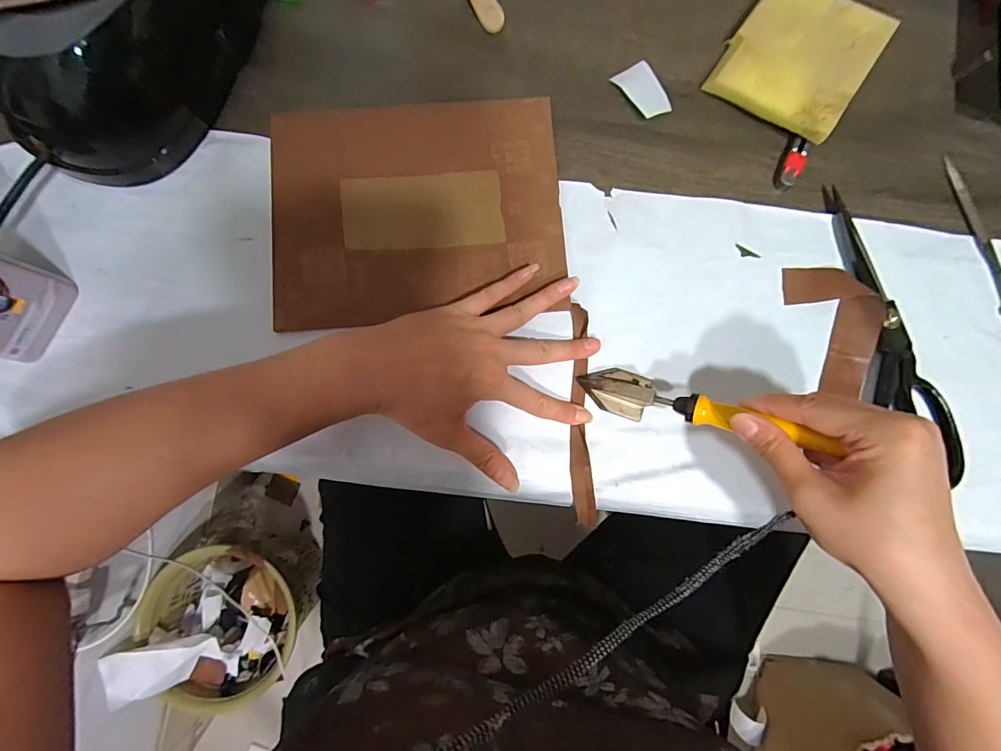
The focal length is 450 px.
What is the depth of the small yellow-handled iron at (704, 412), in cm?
31.4
